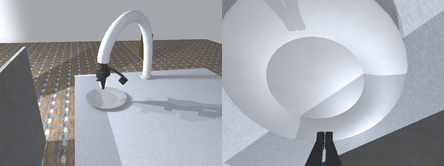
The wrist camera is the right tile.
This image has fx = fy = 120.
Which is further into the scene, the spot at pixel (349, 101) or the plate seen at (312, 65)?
The spot at pixel (349, 101).
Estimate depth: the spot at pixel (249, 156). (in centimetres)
30.4 cm.
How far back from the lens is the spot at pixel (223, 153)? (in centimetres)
29.3 cm.
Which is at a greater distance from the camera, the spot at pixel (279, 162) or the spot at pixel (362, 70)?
The spot at pixel (279, 162).
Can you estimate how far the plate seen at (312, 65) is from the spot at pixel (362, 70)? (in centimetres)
6.9 cm.
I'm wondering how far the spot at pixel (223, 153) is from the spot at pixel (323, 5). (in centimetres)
39.1 cm.
